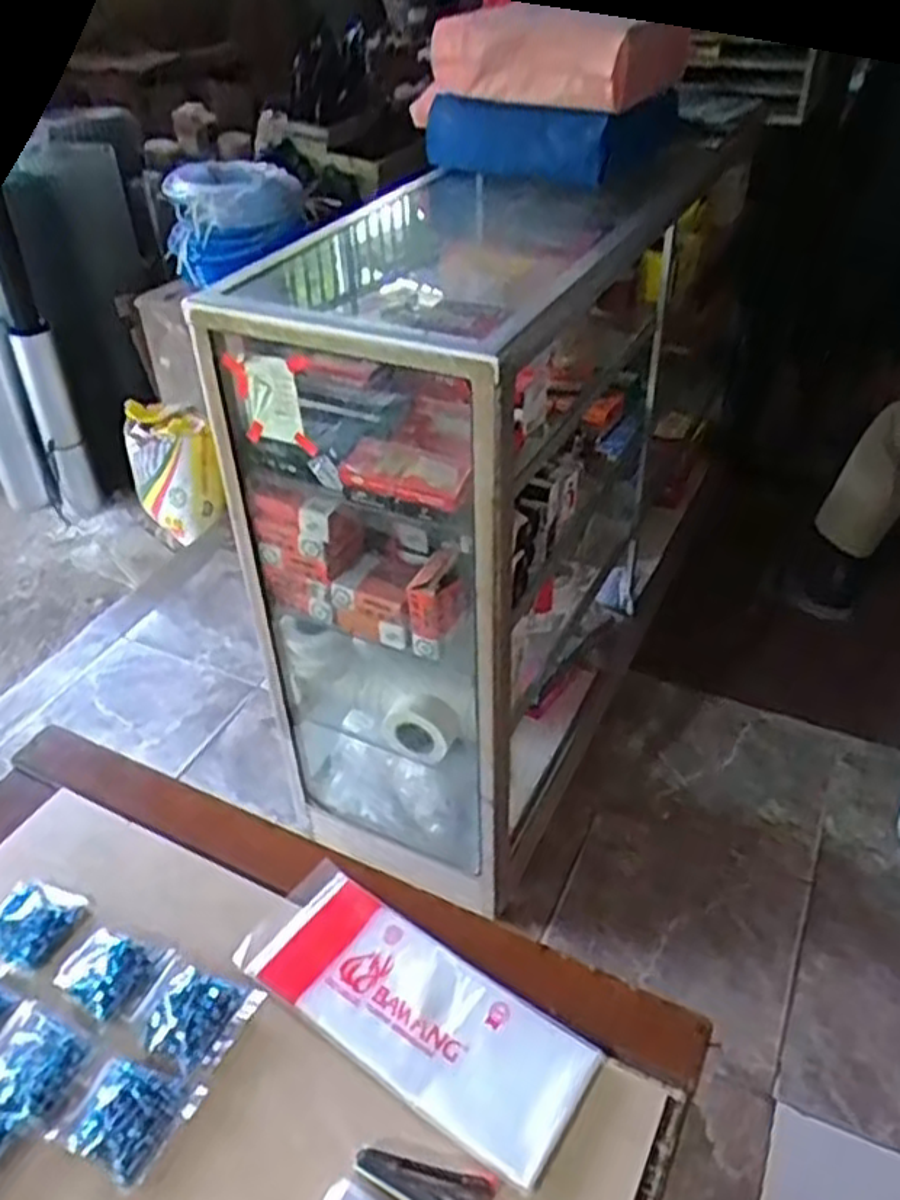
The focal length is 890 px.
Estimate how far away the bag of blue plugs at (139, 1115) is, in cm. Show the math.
Endpoints: (199, 1084), (123, 1187)
Physical span ≈ 8.9 cm
Span in the image = √((199 − 123)² + (1187 − 1084)²) = 128 px
Distance from the camera = focal length × physical span ÷ span in the image = 890 × 8.9 ÷ 128 = 61.9 cm
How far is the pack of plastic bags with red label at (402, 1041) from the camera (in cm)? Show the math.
Endpoints: (257, 928), (562, 1139)
Physical span ≈ 28.3 cm
Span in the image = √((562 − 257)² + (1139 − 928)²) = 371 px
Distance from the camera = focal length × physical span ÷ span in the image = 890 × 28.3 ÷ 371 = 67.9 cm
